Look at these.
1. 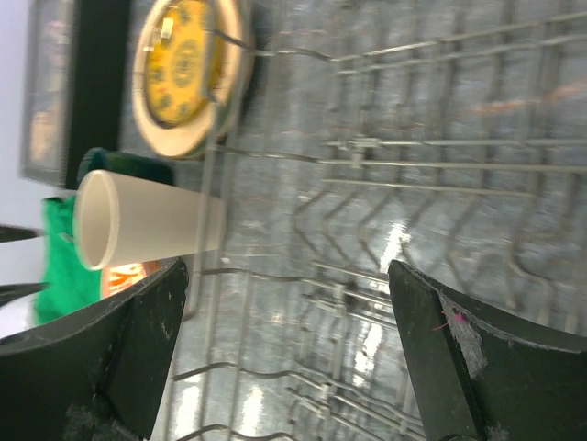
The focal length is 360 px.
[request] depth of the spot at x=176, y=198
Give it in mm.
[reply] about 342 millimeters
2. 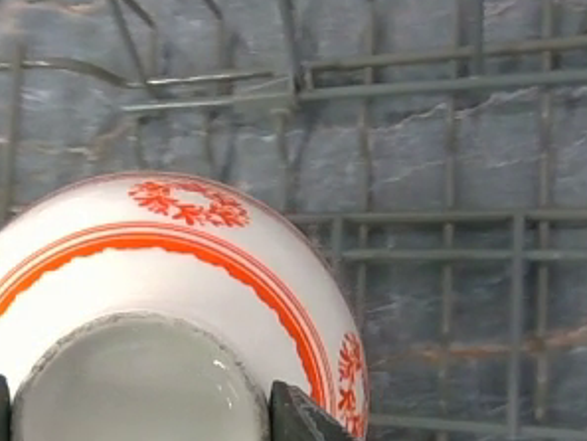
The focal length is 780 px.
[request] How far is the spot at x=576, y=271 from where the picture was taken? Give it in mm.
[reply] about 268 millimeters
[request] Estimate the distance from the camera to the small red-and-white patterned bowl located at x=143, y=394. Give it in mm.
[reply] about 135 millimeters
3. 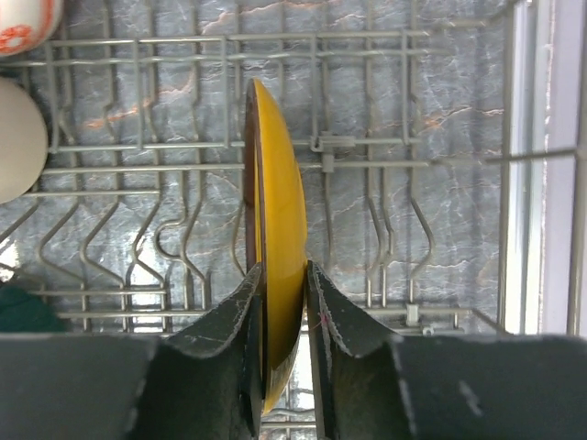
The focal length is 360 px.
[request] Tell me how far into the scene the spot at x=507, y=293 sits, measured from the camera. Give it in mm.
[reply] about 251 millimeters
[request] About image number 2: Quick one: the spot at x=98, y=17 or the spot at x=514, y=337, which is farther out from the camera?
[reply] the spot at x=98, y=17
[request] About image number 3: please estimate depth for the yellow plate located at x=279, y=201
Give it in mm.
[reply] about 116 millimeters
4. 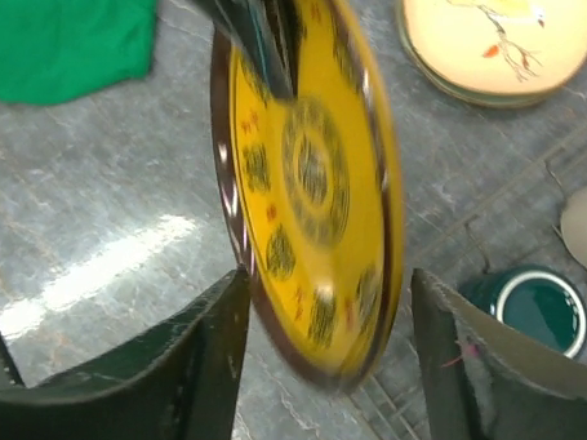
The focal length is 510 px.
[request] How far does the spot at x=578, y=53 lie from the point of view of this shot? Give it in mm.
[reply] about 468 millimeters
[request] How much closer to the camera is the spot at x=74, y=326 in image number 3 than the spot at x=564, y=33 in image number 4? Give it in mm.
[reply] 223 millimeters
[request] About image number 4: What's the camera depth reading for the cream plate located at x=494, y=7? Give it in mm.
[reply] about 495 millimeters
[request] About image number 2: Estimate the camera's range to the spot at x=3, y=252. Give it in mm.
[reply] about 159 millimeters
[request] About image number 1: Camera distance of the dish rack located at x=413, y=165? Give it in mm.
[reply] about 256 millimeters
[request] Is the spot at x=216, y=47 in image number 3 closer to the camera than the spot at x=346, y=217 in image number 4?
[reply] nope
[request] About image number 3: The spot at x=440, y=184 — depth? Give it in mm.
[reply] about 245 millimeters
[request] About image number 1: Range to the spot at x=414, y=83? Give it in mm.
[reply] about 260 millimeters
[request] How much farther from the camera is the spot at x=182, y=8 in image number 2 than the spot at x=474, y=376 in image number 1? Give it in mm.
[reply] 242 millimeters
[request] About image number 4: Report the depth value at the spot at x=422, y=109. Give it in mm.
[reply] about 493 millimeters
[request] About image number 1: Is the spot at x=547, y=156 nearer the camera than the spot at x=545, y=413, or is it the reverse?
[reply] the spot at x=545, y=413
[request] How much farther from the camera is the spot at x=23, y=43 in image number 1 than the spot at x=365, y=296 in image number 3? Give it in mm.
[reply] 475 millimeters
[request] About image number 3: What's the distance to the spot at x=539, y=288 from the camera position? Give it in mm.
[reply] about 249 millimeters
